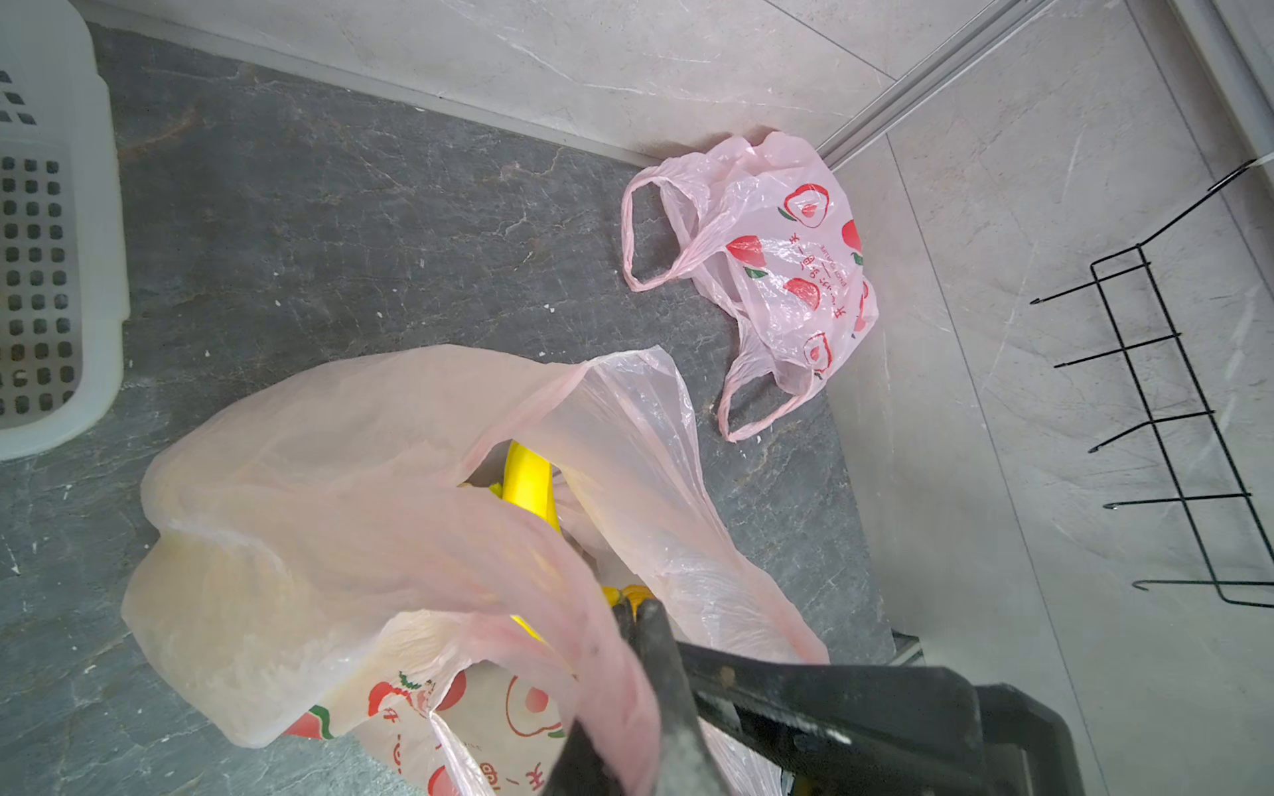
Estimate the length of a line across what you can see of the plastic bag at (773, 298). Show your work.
Real span: about 35.0 cm
Endpoints: (684, 155), (825, 381)
Span in the image = sqrt((825 - 684)^2 + (381 - 155)^2) = 266 px
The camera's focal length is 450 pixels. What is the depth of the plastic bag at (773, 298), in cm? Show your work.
Distance from the camera = focal length * real span / span in the image = 450 * 35.0 / 266 = 59.2 cm
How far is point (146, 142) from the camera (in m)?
0.344
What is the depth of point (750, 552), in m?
0.555
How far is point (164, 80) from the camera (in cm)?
36.1
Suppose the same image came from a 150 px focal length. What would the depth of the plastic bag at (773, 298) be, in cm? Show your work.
Distance from the camera = focal length * real span / span in the image = 150 * 35.0 / 266 = 19.7 cm
